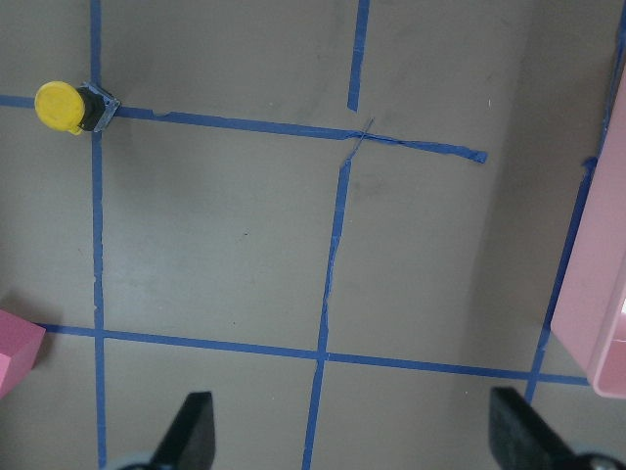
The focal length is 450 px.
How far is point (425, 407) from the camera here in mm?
505

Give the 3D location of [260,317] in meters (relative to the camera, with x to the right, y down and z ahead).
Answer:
(-0.057, 0.086, 0.482)

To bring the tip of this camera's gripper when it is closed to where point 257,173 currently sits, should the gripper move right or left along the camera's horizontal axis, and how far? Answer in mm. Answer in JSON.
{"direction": "left", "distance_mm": 67}

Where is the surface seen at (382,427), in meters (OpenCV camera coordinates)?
(0.078, 0.215, 0.512)

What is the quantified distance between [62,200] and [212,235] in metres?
0.154

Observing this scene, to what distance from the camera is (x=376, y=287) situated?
1.548 feet

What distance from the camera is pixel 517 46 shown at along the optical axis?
1.355 feet

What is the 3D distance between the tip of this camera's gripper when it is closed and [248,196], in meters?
0.315

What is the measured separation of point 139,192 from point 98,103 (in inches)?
3.65

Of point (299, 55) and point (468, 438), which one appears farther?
point (468, 438)

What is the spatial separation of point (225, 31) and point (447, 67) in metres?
0.206

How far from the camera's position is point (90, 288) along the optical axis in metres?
0.476

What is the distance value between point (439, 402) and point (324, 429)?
0.133 m

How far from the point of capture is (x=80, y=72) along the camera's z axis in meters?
0.424

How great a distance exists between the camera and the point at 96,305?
1.579 feet

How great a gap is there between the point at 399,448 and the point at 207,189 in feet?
1.181

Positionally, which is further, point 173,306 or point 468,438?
point 468,438

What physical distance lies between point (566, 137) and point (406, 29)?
0.184 metres

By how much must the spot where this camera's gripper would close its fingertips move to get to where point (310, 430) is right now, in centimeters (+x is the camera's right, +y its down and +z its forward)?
(-1.6, 16.1, 35.4)

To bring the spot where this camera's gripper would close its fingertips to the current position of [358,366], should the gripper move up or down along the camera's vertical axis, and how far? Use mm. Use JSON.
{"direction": "down", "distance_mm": 83}

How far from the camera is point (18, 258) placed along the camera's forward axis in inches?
18.50

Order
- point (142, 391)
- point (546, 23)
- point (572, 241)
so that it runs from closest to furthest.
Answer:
point (546, 23)
point (572, 241)
point (142, 391)

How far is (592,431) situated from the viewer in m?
0.511

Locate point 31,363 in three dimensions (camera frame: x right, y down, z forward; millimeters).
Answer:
(-308, 138, 493)

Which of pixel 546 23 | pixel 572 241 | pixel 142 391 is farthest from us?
pixel 142 391

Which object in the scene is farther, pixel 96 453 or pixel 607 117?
pixel 96 453

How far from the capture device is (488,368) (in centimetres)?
49.3
